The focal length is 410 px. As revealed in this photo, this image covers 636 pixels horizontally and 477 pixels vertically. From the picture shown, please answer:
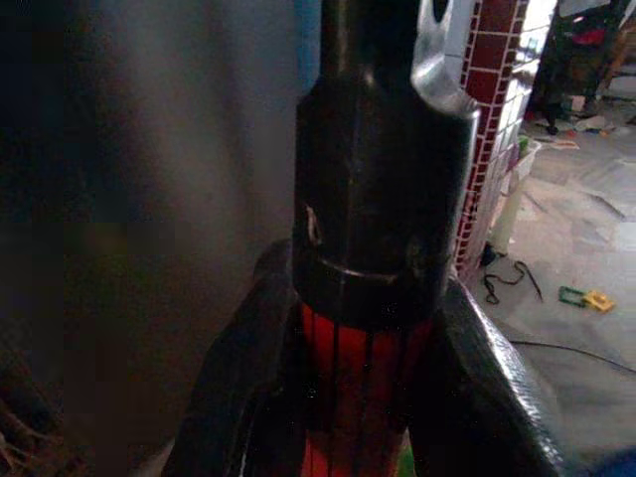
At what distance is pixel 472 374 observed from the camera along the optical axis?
0.182 feet

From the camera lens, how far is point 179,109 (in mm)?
543

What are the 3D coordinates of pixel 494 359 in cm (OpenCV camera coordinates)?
(2.4, 1.7, 5.7)

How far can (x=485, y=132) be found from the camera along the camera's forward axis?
2.118 ft

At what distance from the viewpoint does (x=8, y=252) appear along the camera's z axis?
17.54 inches

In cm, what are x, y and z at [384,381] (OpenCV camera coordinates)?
(1.0, 2.3, 6.5)

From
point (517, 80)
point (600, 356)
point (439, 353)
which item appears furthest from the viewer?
point (600, 356)

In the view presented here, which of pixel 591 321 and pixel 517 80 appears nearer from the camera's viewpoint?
pixel 517 80

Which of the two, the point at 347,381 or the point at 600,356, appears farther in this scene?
the point at 600,356

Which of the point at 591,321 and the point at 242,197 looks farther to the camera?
the point at 591,321

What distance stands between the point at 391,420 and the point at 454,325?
0.024 m

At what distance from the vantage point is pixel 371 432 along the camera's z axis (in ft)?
0.242

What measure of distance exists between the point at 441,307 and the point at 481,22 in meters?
0.640

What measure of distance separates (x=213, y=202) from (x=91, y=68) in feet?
0.837

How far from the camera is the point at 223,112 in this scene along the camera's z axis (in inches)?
23.69

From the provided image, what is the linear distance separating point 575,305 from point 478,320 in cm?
131.0

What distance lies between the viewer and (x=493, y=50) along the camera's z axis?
585 mm

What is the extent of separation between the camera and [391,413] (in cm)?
7.1

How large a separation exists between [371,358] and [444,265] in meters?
0.018

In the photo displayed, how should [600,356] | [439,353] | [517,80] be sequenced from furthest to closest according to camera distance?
[600,356], [517,80], [439,353]

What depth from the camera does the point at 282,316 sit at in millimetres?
63

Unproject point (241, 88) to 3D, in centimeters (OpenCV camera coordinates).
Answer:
(-12.1, -22.4, 61.3)
